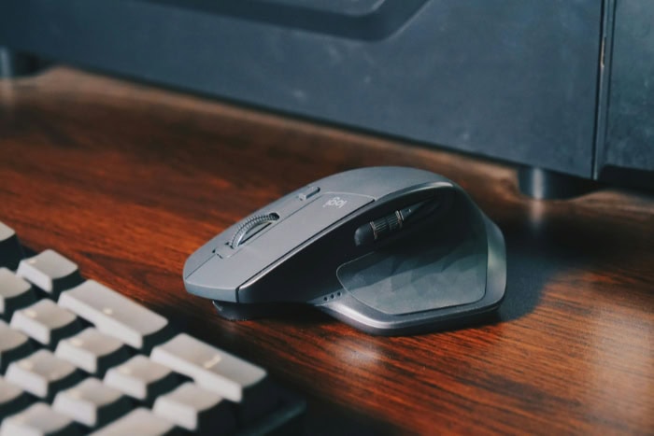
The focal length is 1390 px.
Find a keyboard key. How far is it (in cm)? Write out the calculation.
Location: (219, 373)
Edge pixels: (163, 344), (276, 404)
Apparent span = √((276 - 163)² + (404 - 344)²) = 128 px
True span ≈ 3.7 cm
Depth = focal length · true span / apparent span = 1390 · 3.7 / 128 = 40.2 cm
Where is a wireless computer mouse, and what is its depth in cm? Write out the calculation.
Location: (360, 254)
Edge pixels: (186, 262), (503, 248)
Apparent span = √((503 - 186)² + (262 - 248)²) = 317 px
True span ≈ 11.0 cm
Depth = focal length · true span / apparent span = 1390 · 11.0 / 317 = 48.2 cm
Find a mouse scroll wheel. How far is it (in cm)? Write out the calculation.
Location: (252, 228)
Edge pixels: (230, 243), (274, 213)
Apparent span = √((274 - 230)² + (243 - 213)²) = 53 px
True span ≈ 1.9 cm
Depth = focal length · true span / apparent span = 1390 · 1.9 / 53 = 49.8 cm
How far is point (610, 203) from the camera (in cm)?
58.1
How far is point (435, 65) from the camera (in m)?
0.584
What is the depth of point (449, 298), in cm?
47.6
